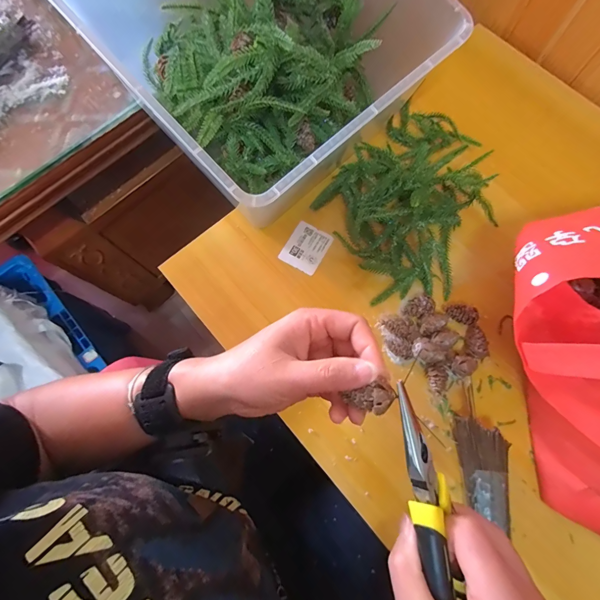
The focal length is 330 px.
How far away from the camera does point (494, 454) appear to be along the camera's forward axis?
32.0cm

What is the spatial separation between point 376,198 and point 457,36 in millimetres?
163

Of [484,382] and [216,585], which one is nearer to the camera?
[216,585]

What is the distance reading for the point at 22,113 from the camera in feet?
1.414

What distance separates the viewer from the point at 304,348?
21.5cm

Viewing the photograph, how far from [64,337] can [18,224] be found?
211mm

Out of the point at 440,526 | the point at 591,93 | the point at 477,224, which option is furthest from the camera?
the point at 591,93

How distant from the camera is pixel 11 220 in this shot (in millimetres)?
435

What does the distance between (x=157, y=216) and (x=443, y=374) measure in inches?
23.28

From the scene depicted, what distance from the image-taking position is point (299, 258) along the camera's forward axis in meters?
0.405

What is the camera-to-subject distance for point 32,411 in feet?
0.858

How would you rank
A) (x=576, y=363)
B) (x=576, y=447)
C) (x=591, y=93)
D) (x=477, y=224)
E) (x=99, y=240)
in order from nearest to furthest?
(x=576, y=363)
(x=576, y=447)
(x=477, y=224)
(x=591, y=93)
(x=99, y=240)

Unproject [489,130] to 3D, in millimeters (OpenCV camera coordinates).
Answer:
(267, -239, 465)

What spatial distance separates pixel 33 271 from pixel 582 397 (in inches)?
32.52

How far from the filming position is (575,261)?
235mm

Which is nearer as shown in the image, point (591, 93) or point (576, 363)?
point (576, 363)

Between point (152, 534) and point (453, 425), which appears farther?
point (453, 425)

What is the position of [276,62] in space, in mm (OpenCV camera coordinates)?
(-23, -234, 325)

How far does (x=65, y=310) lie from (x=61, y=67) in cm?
38.8

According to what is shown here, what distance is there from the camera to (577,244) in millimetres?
249

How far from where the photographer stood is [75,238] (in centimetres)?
54.5

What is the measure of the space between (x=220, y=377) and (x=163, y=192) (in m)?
0.529

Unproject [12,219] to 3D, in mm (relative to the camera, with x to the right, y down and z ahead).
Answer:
(-380, -106, 435)
